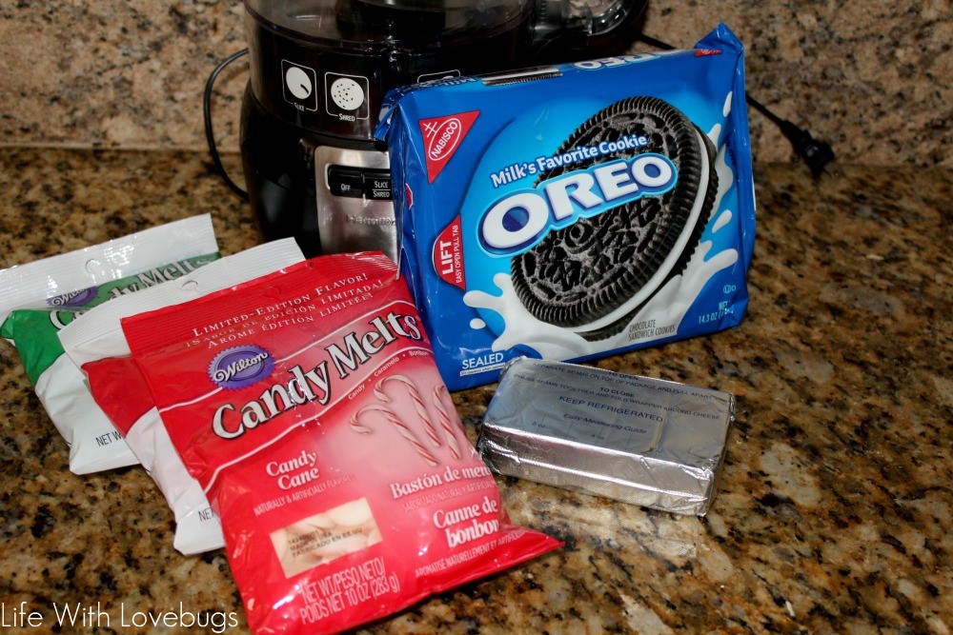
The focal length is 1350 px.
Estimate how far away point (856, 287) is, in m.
0.848
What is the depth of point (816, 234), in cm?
89.2
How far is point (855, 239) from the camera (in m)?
0.890
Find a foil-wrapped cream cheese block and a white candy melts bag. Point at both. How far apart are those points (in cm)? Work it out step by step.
Foil-wrapped cream cheese block: at (607, 434), depth ≈ 68.5 cm
White candy melts bag: at (133, 389), depth ≈ 70.6 cm
Gap in the image plane ≈ 24.7 cm
Depth gap = 70.6 - 68.5 = 2.1 cm
Distance = √(gap in the image plane² + depth gap²) = √(24.7² + 2.1²) = 24.8 cm
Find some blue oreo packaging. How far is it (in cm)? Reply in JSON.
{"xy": [575, 205], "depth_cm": 73.8}
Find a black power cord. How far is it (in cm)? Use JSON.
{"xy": [788, 128], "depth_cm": 92.2}
